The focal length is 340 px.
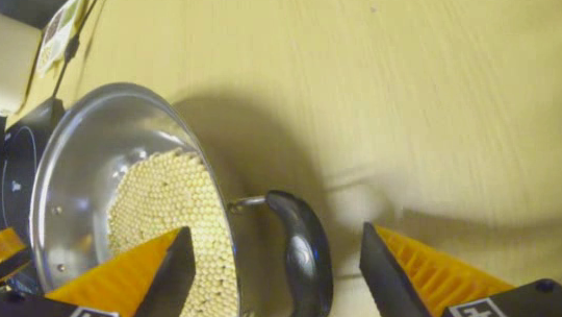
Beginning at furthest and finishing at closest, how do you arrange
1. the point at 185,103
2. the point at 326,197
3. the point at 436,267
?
the point at 185,103, the point at 326,197, the point at 436,267

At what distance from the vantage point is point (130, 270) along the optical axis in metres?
0.112

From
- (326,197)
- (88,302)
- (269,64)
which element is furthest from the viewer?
(269,64)

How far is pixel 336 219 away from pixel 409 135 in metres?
0.074

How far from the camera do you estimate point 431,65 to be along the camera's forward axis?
18.5cm

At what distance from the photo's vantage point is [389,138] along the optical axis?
19.6cm

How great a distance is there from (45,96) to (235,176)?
1.611ft

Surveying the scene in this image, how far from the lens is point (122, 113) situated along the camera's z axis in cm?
25.5

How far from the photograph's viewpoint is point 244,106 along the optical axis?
0.256 metres

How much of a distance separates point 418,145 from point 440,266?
0.311 feet

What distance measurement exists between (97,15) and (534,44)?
0.576m

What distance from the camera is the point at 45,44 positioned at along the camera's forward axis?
526 mm

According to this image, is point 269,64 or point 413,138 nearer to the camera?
point 413,138

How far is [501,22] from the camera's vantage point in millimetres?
159

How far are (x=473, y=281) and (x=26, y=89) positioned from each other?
817 millimetres

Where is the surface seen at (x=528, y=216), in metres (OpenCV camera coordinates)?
(0.136, 0.044, 0.147)

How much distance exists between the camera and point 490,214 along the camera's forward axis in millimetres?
159

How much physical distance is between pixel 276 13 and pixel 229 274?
0.777 feet

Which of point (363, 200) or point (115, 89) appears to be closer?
point (363, 200)

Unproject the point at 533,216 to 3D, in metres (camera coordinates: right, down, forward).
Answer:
(0.139, 0.044, 0.145)

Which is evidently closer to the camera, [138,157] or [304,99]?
[304,99]

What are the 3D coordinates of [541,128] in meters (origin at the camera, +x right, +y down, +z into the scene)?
(0.147, -0.010, 0.146)

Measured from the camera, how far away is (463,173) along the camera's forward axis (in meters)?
0.170
